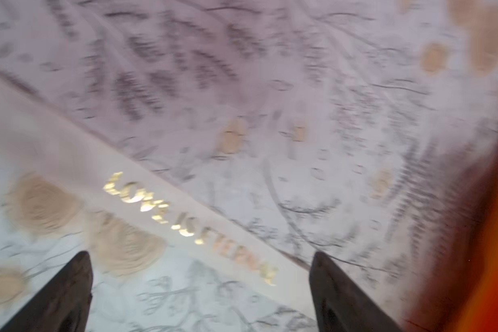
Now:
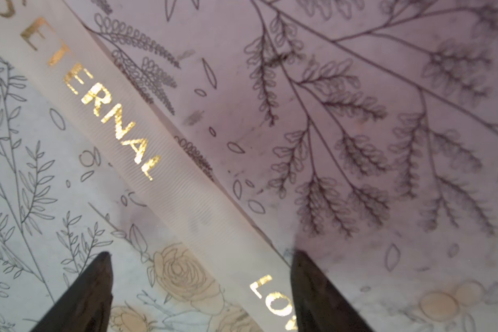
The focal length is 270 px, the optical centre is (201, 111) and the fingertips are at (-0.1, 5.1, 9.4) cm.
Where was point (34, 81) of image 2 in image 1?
out of view
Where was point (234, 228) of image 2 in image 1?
[74, 139]
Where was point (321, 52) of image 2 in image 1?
out of view
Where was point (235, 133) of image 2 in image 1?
[46, 54]
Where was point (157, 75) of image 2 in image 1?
out of view
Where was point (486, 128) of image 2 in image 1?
[205, 12]
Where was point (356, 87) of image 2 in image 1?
out of view
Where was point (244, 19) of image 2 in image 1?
out of view
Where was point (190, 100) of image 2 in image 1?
out of view
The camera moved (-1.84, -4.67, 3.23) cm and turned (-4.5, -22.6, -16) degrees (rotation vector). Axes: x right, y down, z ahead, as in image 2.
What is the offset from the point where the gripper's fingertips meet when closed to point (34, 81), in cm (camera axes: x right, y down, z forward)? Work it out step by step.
Match in image 1: out of view, so can't triangulate
Estimated depth ≈ 9.2 cm
Right of the camera = (x - centre x) * depth / focal length = (34 - 201) * 9.2 / 270 = -5.7 cm
Down from the camera = (y - centre y) * depth / focal length = (81 - 111) * 9.2 / 270 = -1.0 cm
Offset = (right, down, depth) - fingertips = (-5.7, -1.0, 9.2) - (-0.1, 5.1, 9.4) = (-5.6, -6.1, -0.2) cm
Would the fingertips close on that exact spot? no
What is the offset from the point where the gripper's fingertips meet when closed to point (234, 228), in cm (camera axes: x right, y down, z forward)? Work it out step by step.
Match in image 1: (74, 139)
Lens distortion: small
With the camera's turn undone = (74, 139) rotated by (4.5, 22.6, 16) degrees = (188, 98)
Shift in y = 98 - 228 = -130 px
Pixels from centre = 98 - 111 = -13 px
Depth = (focal length * move down - pixels from centre * move ahead) / shift = (270 * (-4.67) - (-13) * 3.23) / (-130) = (-1260.9 - (-41.99)) / (-130) = -1218.91 / (-130) = 9.4 cm
Right of the camera ≈ 1.2 cm
Down from the camera ≈ 3.8 cm
Offset = (right, down, depth) - fingertips = (1.2, 3.8, 9.4) - (-0.1, 5.1, 9.4) = (1.3, -1.3, 0.0) cm
Would the fingertips close on that exact spot? maybe
